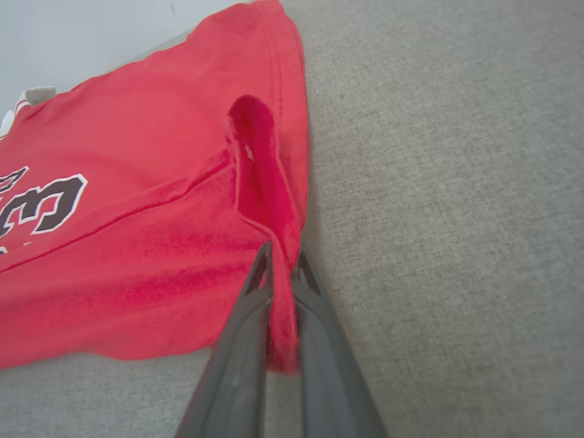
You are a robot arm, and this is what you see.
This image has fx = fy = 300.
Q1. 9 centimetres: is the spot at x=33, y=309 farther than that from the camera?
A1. yes

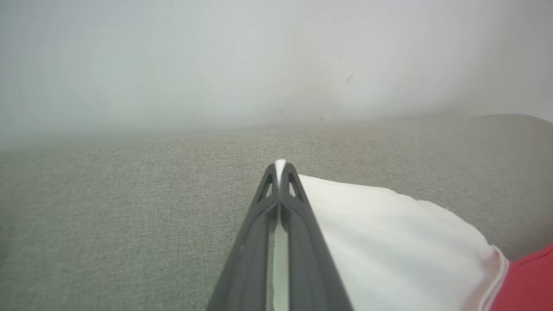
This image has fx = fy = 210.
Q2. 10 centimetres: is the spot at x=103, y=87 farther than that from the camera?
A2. yes

